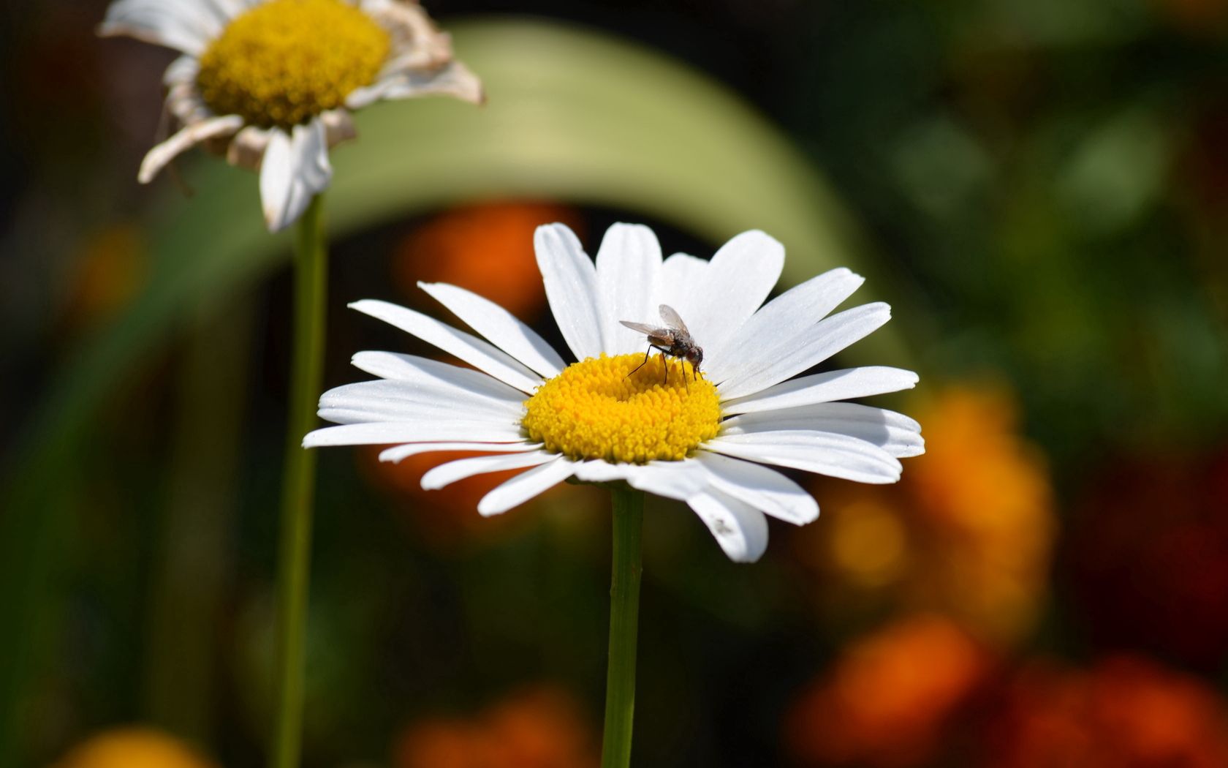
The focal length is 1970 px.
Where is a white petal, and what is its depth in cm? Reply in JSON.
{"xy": [411, 434], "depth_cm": 16.5}
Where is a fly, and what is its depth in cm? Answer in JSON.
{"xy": [669, 341], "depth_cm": 19.3}
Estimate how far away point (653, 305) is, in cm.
20.0
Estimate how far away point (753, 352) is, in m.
0.187
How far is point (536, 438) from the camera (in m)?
0.180
